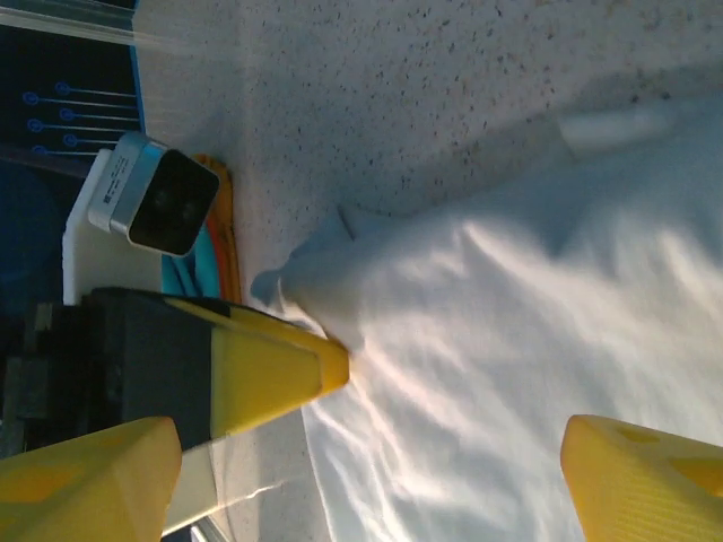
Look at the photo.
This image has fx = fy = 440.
pixel x=536, y=69 distance to camera: 16 cm
camera range to pixel x=6, y=232: 59 cm
more remote of pixel x=667, y=55 and pixel x=512, y=132: pixel x=512, y=132
